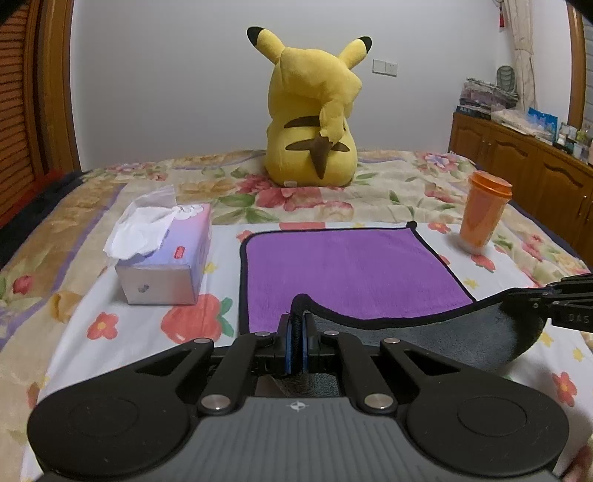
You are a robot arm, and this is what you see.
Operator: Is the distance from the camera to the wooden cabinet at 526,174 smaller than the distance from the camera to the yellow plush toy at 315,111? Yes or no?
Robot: No
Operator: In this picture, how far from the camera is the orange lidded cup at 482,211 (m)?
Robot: 0.373
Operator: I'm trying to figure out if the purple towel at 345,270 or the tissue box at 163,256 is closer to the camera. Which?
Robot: tissue box
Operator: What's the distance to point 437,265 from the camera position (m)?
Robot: 0.374
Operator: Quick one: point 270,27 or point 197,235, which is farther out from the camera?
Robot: point 270,27
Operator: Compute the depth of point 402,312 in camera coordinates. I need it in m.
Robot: 0.294
